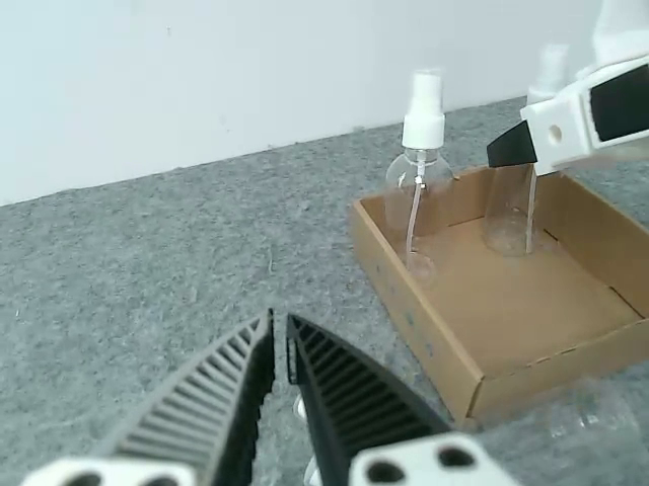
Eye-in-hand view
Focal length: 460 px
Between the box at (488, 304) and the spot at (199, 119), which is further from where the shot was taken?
The spot at (199, 119)
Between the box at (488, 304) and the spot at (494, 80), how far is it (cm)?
30.9 centimetres
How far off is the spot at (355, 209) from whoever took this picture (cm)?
31.0 centimetres
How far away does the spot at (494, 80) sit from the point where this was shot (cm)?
50.7 centimetres
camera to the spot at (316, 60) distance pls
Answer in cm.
44.4 centimetres
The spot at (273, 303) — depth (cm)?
32.2 centimetres
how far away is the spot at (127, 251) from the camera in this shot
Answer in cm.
36.3 centimetres
